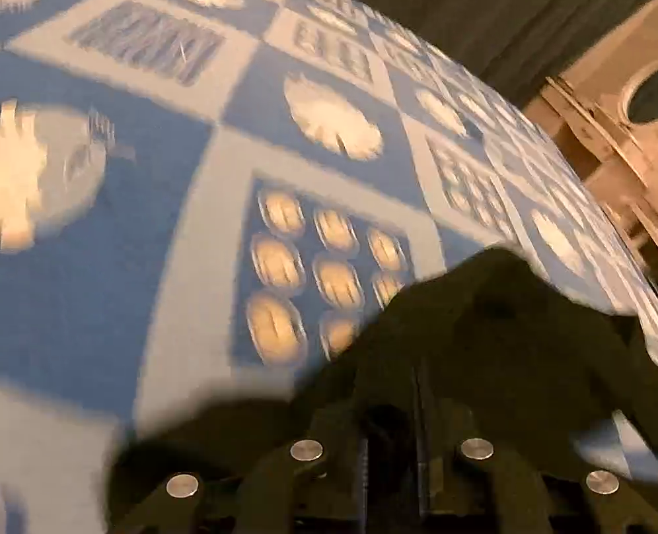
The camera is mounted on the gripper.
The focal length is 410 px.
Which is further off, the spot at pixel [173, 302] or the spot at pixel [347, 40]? The spot at pixel [347, 40].
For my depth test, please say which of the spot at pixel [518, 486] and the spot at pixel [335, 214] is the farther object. The more distant is the spot at pixel [335, 214].
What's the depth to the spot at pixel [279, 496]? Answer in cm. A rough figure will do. The camera is 6 cm from the spot at pixel [279, 496].
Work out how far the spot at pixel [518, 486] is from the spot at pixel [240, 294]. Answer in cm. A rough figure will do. roughly 18 cm
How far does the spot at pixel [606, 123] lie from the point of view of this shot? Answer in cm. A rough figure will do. 234 cm from the camera.
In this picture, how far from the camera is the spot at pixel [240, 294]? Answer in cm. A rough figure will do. 22 cm, roughly.
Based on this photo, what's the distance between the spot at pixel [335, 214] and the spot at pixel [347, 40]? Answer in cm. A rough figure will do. roughly 54 cm
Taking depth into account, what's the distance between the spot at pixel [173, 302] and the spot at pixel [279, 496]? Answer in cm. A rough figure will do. I'd say 15 cm.
